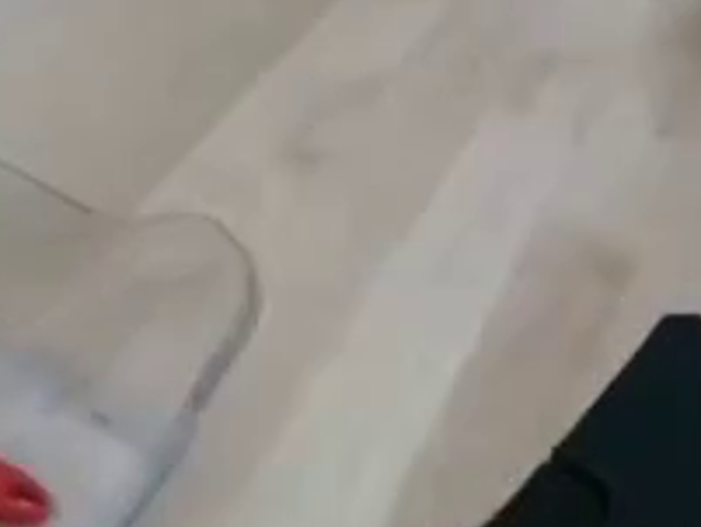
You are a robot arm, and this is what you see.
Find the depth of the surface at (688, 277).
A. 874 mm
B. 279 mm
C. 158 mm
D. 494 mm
D.

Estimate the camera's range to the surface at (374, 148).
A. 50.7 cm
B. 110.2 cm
A.

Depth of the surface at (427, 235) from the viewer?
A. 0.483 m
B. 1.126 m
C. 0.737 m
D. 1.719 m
A.

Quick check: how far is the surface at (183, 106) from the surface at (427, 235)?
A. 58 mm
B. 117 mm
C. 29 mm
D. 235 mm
B.

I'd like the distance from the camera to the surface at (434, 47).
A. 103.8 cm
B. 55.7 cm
B.

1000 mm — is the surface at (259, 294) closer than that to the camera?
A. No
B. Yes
B.

